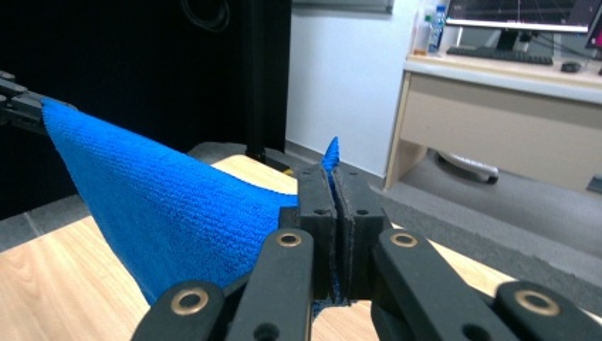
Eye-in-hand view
- Find the real distance, not the image one, between the spot at pixel [301, 134] and the spot at pixel [163, 57]. Reply in plain English.
- About 3.0 ft apart.
- I'm trying to tell which is farther from the camera, the spot at pixel [213, 262] or the spot at pixel [163, 57]. Reply in plain English.
- The spot at pixel [163, 57] is farther.
- Can you estimate how far the spot at pixel [385, 297] is from the spot at pixel [386, 68]? Reply in plain English.
- roughly 5.2 ft
- The spot at pixel [483, 88]: less than 3 ft from camera? Reply YES or NO.
- NO
